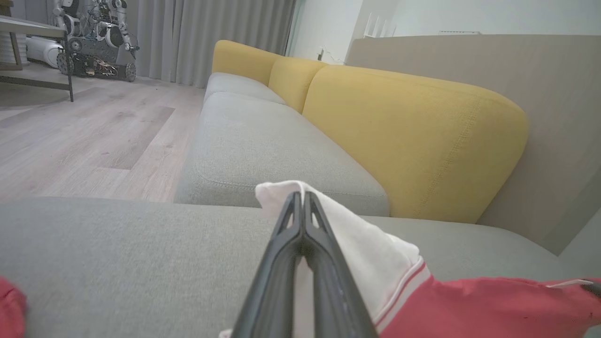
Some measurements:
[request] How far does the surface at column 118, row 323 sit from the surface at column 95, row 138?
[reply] ~141.3 cm
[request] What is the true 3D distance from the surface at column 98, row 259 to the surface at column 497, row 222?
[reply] ~97.2 cm
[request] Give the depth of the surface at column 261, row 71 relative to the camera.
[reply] ~250.7 cm
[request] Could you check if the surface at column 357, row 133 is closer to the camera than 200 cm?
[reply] yes
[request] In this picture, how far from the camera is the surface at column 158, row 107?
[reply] ~191.7 cm
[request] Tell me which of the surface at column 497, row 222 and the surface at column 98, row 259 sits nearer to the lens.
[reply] the surface at column 98, row 259
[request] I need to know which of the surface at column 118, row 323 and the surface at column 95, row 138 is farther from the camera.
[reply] the surface at column 95, row 138
